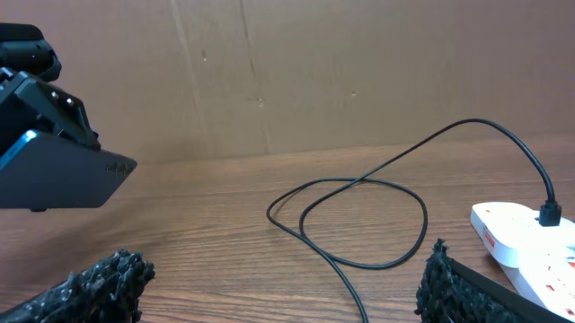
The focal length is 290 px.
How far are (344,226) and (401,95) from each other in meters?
0.310

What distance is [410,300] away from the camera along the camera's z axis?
280mm

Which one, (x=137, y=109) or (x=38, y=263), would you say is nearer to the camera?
(x=38, y=263)

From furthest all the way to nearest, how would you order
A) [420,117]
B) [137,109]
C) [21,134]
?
[137,109] > [420,117] > [21,134]

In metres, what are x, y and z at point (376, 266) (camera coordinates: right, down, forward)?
(0.102, 0.118, 0.322)

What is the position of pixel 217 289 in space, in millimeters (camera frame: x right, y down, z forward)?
(-77, 148, 332)

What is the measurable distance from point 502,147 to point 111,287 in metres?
0.623

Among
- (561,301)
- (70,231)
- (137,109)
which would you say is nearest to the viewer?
(561,301)

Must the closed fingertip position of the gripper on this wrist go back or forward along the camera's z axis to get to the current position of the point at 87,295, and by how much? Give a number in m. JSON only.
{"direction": "back", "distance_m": 0.026}

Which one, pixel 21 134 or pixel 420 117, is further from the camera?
pixel 420 117

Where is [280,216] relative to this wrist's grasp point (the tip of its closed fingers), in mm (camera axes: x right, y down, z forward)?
(-6, 50, 344)

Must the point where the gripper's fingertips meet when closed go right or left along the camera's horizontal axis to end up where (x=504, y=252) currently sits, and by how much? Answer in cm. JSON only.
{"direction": "right", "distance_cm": 20.1}

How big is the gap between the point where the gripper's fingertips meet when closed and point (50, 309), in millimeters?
60

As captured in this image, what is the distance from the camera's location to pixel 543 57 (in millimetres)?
497

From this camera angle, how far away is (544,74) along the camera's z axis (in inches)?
20.00

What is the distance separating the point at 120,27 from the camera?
1.983 ft

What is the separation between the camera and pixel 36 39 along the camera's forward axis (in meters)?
0.353

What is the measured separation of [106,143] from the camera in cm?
73.2

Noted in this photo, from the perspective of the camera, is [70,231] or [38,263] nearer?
[38,263]

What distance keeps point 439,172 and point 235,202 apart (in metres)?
0.342

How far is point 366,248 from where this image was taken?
351mm

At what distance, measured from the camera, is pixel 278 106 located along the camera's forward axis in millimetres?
616

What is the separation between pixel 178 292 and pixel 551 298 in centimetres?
35.9

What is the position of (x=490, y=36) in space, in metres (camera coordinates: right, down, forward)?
(0.355, -0.213, 0.497)

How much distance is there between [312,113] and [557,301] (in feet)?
1.515

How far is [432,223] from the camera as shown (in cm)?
37.1

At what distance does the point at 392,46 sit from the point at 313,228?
14.36 inches
